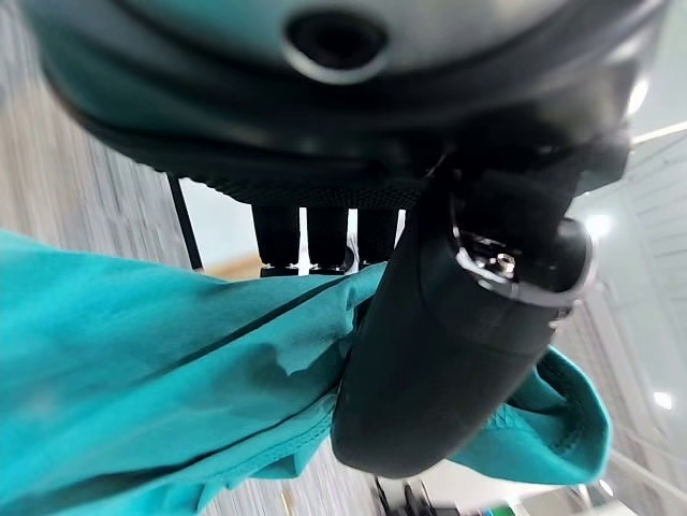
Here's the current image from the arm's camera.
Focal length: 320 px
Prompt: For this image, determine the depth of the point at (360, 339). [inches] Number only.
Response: 3.1

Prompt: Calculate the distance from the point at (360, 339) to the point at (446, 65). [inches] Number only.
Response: 2.2

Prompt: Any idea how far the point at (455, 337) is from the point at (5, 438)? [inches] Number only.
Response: 4.7

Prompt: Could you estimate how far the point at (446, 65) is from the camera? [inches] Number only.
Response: 1.9

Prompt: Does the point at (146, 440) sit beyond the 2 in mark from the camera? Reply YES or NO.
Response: YES.

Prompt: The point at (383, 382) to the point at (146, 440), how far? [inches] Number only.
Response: 2.9

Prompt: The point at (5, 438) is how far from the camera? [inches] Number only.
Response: 3.3

